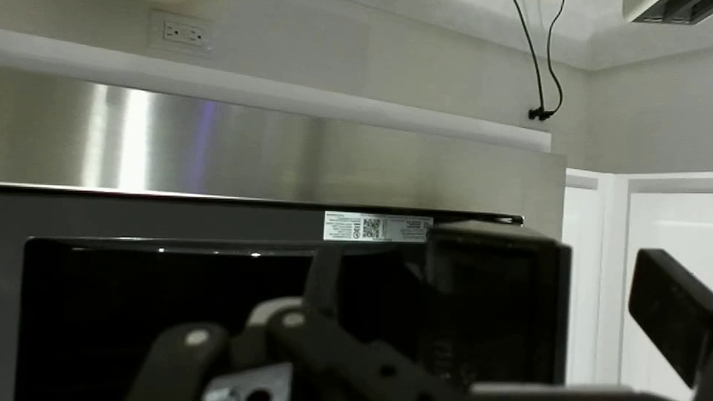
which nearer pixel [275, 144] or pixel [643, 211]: pixel [275, 144]
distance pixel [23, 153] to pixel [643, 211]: 110.1 centimetres
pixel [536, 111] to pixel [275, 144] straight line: 118.7 centimetres
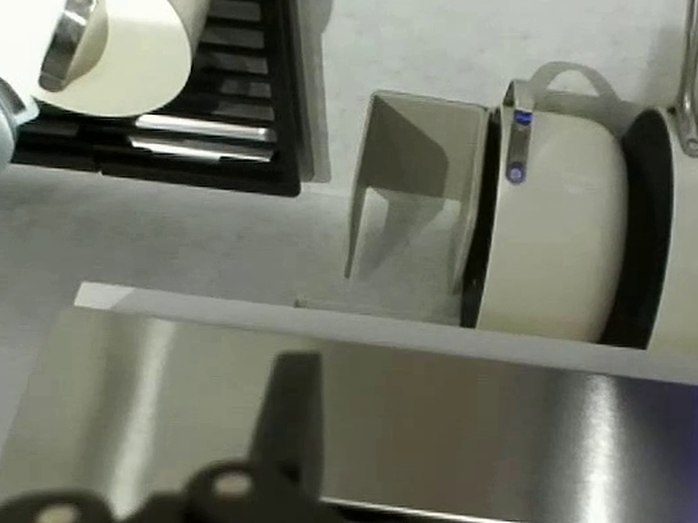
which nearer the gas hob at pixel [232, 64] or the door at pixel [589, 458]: the door
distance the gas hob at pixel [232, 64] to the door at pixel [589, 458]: 70.0 centimetres
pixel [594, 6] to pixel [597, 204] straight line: 18.6 centimetres
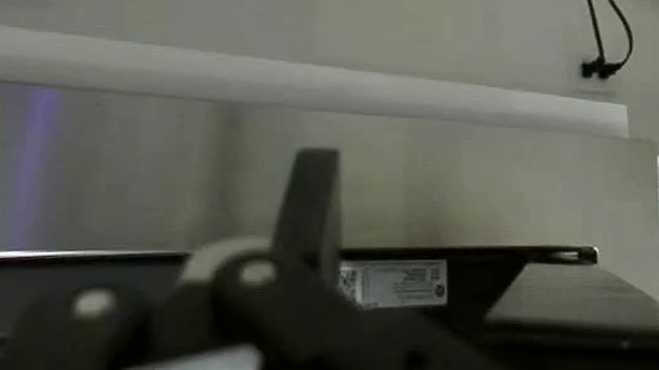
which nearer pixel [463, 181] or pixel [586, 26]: pixel [463, 181]
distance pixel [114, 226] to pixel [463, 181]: 21.4 centimetres
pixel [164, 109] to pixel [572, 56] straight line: 115.5 centimetres
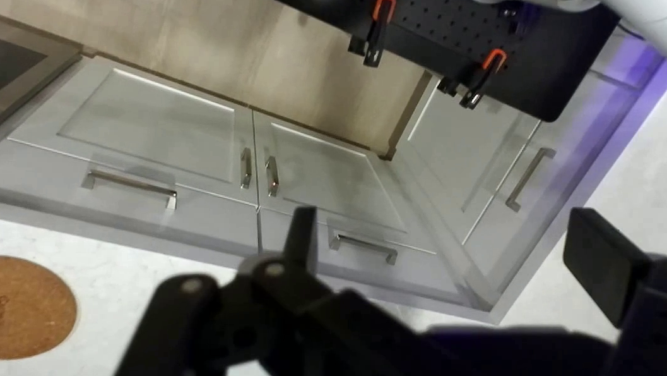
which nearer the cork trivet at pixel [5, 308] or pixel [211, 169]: the cork trivet at pixel [5, 308]
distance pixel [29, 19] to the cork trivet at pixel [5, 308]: 101.9 centimetres
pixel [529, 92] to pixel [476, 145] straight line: 35.2 centimetres
